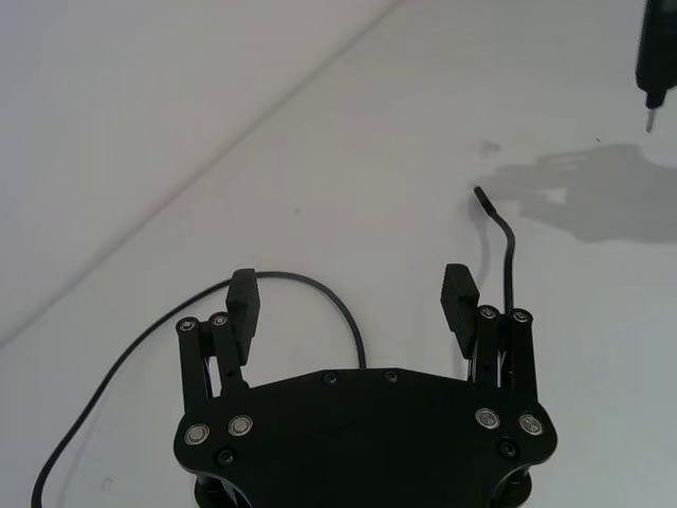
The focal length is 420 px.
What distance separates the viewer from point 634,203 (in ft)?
1.143

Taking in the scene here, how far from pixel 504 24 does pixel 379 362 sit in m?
0.525

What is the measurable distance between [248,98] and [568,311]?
410 millimetres

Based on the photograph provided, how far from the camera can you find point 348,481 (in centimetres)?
8.6

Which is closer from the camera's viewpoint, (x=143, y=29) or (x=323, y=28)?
(x=143, y=29)

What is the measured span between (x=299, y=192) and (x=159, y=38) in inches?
7.76

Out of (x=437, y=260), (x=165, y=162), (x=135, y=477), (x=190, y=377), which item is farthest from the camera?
(x=165, y=162)

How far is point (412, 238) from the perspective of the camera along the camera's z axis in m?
0.371

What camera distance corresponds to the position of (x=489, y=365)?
0.425 feet

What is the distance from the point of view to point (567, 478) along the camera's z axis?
21.6 centimetres

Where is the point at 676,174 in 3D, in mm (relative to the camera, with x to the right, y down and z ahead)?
(298, -72, 362)

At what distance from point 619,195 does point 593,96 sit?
163 millimetres

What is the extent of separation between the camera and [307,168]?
47.9 centimetres

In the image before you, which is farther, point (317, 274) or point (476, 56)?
point (476, 56)

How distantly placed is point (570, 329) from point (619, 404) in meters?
0.054

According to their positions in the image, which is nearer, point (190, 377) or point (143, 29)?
point (190, 377)

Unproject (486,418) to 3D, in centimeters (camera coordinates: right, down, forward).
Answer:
(3.5, 3.9, 9.8)

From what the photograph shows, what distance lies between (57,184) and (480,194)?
384 millimetres

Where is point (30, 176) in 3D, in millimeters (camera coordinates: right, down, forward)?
(-266, -69, 357)

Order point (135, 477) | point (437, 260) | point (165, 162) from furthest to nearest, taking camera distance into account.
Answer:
point (165, 162), point (437, 260), point (135, 477)

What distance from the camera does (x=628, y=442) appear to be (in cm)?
22.3

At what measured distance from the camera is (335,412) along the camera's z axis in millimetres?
100

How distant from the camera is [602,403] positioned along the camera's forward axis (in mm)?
240
